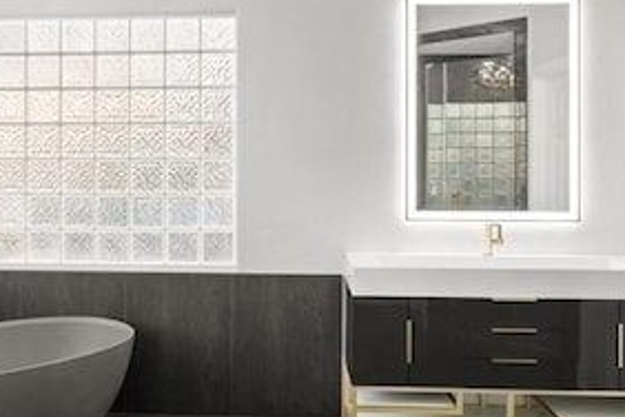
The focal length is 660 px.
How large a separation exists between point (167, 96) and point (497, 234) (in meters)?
2.01

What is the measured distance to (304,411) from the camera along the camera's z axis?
12.3ft

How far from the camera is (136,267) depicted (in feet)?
12.2

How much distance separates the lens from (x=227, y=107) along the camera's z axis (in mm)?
3769

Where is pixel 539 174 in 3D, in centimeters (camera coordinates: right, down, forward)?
(125, -20, 380)

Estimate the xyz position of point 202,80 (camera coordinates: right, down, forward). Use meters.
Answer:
(-0.65, -0.75, 3.74)

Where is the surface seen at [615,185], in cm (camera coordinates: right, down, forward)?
(164, -14, 380)

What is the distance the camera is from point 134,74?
3.72 metres

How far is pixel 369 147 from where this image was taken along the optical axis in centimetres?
372

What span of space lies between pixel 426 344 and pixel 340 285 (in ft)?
2.22

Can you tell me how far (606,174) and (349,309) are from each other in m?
1.63

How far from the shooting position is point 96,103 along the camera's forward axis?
372 centimetres

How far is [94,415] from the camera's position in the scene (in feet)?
9.90

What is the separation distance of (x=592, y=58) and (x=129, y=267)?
2842 mm

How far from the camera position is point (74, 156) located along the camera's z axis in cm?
373

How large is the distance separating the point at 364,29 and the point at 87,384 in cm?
234

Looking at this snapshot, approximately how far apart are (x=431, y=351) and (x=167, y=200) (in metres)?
1.67

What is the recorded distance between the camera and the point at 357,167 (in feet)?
12.2
